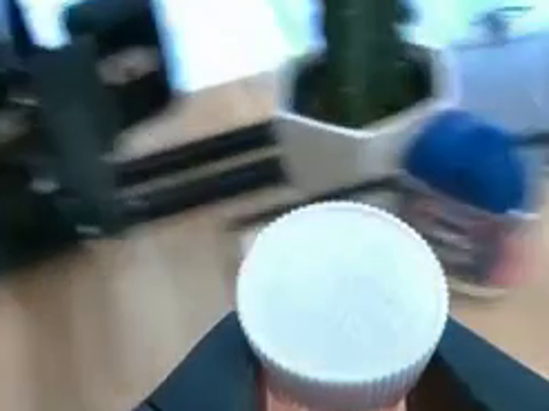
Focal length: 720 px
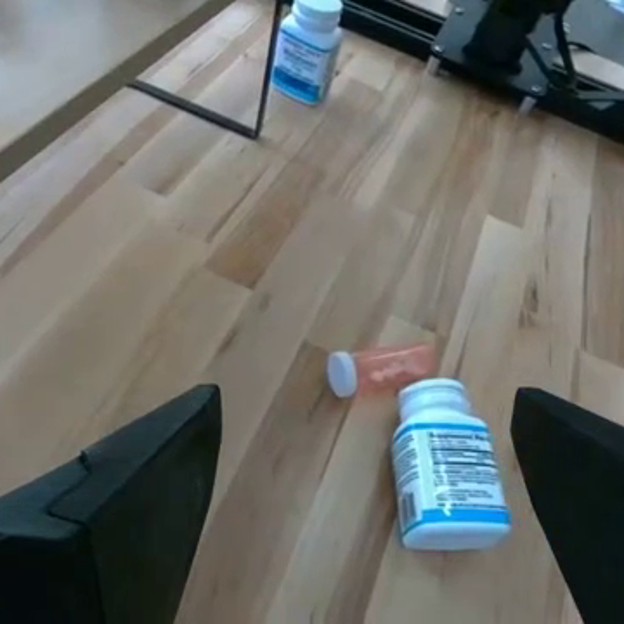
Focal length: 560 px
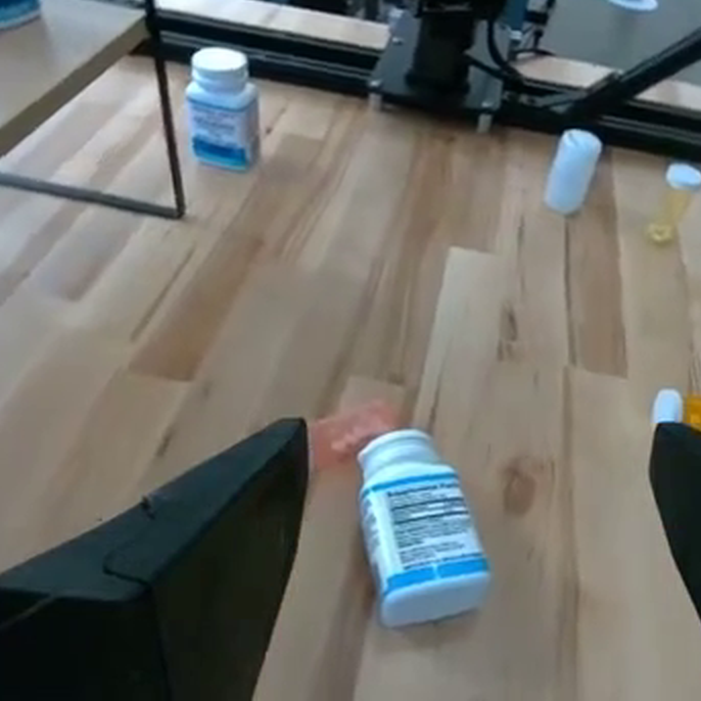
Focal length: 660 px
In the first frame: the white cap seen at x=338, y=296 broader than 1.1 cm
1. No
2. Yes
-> 2
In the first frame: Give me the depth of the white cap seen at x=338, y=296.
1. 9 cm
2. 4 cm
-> 1
